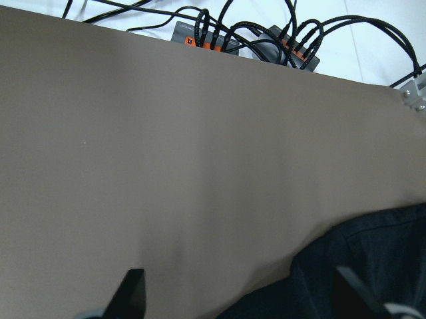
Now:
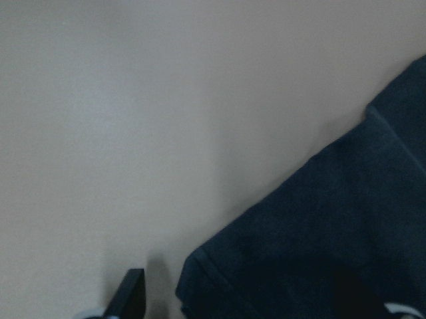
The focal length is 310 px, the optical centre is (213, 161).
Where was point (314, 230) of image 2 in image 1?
out of view
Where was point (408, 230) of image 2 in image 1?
out of view
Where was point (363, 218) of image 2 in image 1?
out of view
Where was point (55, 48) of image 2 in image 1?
[85, 170]
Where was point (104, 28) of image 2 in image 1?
[128, 155]
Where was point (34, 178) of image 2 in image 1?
[53, 299]
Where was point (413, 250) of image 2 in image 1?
out of view
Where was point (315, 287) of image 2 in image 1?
out of view
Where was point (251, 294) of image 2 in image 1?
out of view
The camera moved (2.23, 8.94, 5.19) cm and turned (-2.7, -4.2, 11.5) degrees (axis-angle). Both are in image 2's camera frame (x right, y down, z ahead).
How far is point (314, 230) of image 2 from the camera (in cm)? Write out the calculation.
In image 1: out of view, so can't triangulate
Depth by eye ~ 17.4 cm
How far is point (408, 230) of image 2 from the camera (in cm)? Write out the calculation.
In image 1: out of view, so can't triangulate
Depth by eye ~ 17.5 cm
